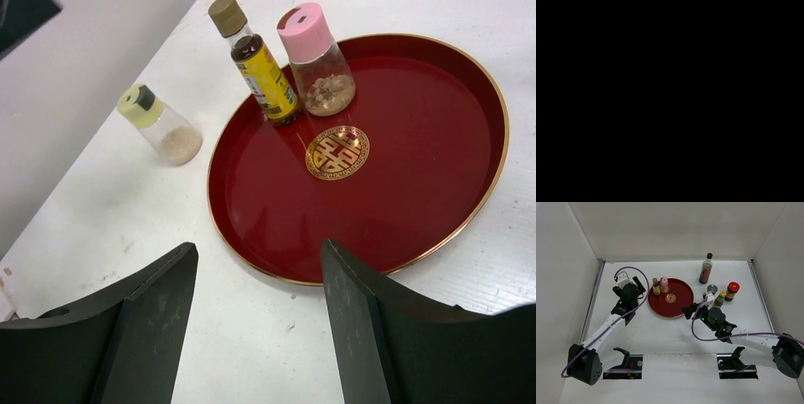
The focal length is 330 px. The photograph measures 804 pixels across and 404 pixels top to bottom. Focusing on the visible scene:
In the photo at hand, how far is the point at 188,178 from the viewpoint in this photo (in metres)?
0.448

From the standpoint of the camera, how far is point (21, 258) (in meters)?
0.546

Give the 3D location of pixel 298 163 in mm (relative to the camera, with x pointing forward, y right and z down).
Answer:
(370, 33, -46)

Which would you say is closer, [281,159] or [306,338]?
[306,338]

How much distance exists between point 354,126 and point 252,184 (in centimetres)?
13.0

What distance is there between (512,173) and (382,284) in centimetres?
25.0

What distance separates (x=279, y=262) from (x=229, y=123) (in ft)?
0.646

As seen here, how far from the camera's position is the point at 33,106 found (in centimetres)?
60.0

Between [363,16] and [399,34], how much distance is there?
10.8 centimetres

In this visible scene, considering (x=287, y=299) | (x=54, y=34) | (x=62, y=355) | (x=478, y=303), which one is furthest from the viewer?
(x=54, y=34)

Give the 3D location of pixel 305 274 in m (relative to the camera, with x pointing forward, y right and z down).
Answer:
(0.301, 0.033, 0.063)

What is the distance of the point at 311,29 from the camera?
0.988 ft

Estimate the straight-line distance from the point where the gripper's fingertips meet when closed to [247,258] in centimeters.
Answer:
17.2

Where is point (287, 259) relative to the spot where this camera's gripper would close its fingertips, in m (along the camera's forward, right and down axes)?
(0.170, 0.022, 0.033)

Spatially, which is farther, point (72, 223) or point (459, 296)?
point (72, 223)

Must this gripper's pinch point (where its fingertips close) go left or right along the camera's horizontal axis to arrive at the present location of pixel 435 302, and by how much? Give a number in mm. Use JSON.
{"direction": "right", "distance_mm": 44}

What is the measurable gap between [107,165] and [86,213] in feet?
0.299

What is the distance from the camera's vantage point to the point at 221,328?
1.050 ft

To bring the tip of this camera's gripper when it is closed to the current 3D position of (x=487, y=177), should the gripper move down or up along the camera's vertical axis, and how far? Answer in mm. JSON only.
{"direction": "up", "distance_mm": 41}

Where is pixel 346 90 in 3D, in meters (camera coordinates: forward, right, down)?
(0.362, 0.085, -0.126)

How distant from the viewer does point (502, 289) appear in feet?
0.772

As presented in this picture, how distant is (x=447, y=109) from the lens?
1.049 feet

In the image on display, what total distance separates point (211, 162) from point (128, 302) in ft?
1.077

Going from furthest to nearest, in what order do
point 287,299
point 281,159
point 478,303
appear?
1. point 281,159
2. point 287,299
3. point 478,303

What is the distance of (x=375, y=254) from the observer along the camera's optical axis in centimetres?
28.3

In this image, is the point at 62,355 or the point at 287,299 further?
the point at 287,299

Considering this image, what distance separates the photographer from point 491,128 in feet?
0.940
